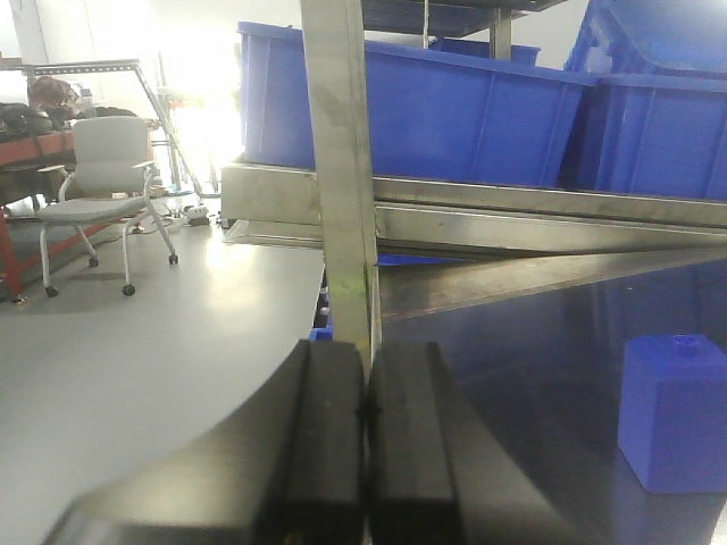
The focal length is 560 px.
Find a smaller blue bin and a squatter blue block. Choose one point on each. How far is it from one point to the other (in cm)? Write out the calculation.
Smaller blue bin: at (654, 139), depth ≈ 70.7 cm
Squatter blue block: at (673, 422), depth ≈ 28.0 cm
Difference in the image plane ≈ 31.4 cm
Depth difference = 70.7 − 28.0 = 42.7 cm
Total distance = √(difference in the image plane² + depth difference²) = √(31.4² + 42.7²) = 53.0 cm
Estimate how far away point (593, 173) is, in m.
0.758
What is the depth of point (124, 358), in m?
2.012
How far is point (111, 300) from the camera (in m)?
2.566
